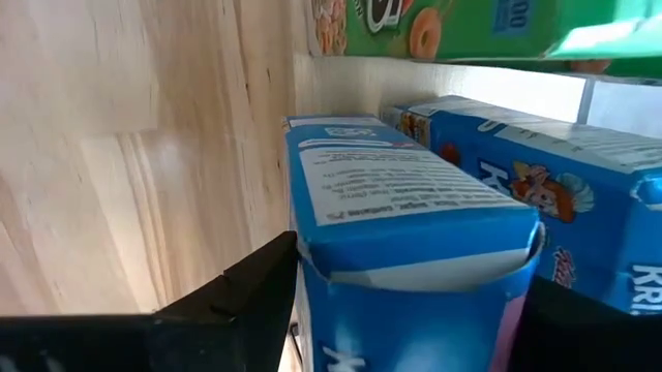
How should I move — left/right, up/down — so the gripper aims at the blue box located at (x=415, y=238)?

0.1 inches to the right / 1.0 inches up

